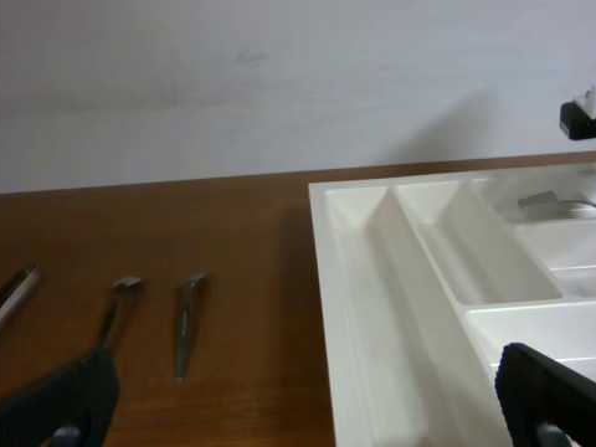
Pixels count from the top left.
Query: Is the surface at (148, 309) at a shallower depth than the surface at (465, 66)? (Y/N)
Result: Y
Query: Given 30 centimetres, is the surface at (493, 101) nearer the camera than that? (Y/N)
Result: N
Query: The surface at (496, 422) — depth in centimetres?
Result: roughly 21.6 centimetres
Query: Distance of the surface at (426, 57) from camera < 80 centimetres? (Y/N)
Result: Y
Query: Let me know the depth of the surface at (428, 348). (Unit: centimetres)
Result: roughly 30.9 centimetres
